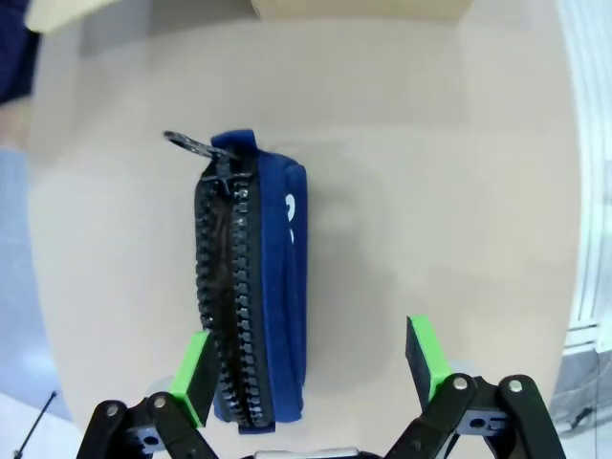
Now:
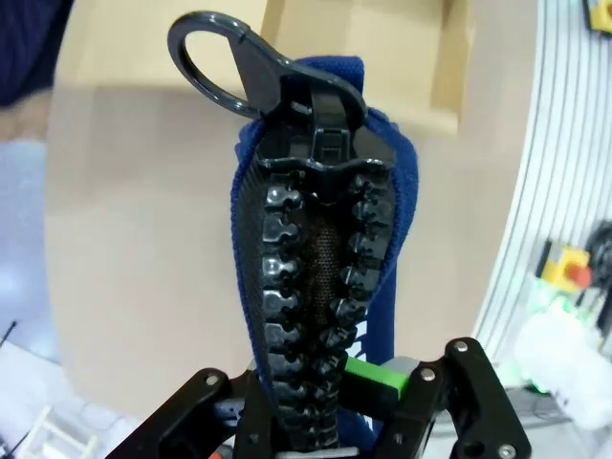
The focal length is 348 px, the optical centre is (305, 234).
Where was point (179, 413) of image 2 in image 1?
on the gripper
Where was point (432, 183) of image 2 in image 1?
[477, 72]
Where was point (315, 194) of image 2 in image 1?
moved
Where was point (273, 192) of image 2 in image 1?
moved
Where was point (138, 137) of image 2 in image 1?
[121, 92]
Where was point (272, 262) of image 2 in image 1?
moved
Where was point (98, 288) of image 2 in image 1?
[92, 290]
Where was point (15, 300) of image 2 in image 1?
[51, 370]
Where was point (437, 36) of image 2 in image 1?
out of view
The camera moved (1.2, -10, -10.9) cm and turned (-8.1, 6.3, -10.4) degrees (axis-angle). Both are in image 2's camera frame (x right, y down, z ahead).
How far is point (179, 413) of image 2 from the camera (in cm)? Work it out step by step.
In image 1: it moves with the camera, so can't triangulate
Depth ≈ 9.2 cm
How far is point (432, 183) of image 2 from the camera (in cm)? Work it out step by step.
In image 1: (477, 72)
Lens distortion: too large to triangulate
Depth ≈ 37.1 cm
